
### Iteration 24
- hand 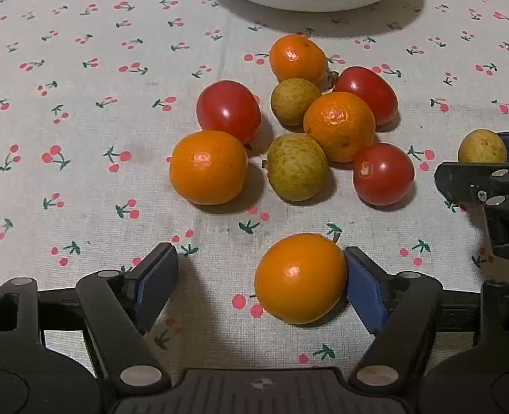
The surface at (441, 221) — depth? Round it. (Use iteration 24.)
Approximately 7 inches.

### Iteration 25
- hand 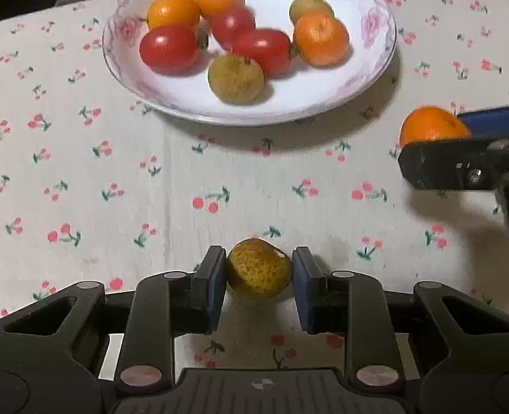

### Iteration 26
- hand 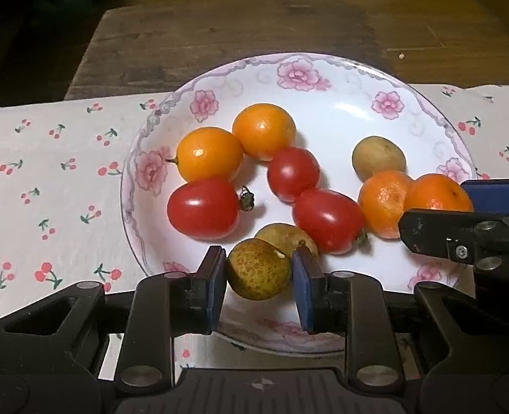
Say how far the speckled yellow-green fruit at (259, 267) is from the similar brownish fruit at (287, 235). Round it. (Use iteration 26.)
Close to 1 inch.
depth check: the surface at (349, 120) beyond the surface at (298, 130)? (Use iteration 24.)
no
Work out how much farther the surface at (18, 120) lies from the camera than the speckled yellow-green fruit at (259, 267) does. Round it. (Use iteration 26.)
5 inches farther.
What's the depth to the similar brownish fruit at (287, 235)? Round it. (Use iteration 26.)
Estimated at 7 inches.
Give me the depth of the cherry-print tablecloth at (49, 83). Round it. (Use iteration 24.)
The camera is 9 inches from the cherry-print tablecloth at (49, 83).
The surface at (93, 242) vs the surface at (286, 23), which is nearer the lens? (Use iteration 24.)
Closer: the surface at (93, 242)
